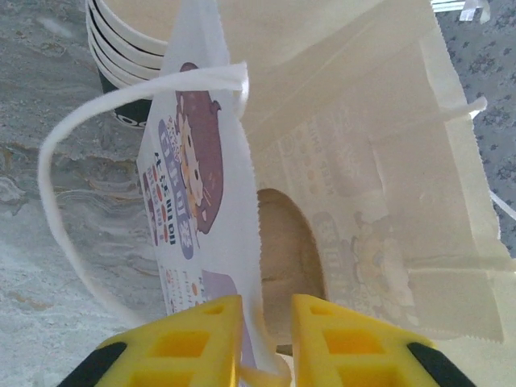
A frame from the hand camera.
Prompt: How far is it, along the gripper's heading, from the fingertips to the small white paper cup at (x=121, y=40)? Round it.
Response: About 0.15 meters

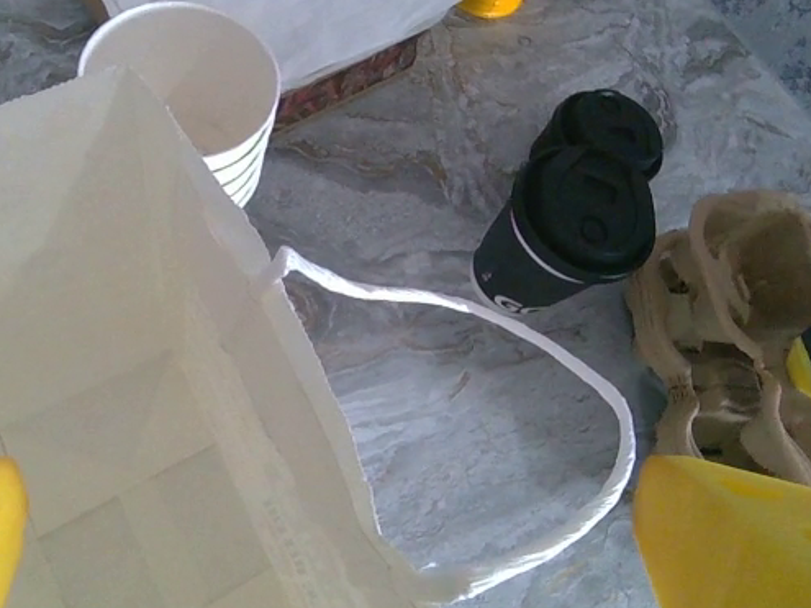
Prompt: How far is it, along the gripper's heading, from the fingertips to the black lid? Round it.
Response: About 0.27 meters

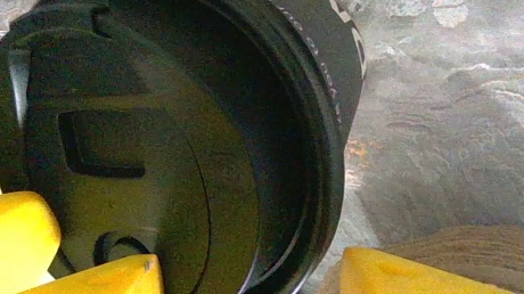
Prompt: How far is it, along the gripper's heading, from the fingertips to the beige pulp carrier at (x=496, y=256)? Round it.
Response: About 0.03 meters

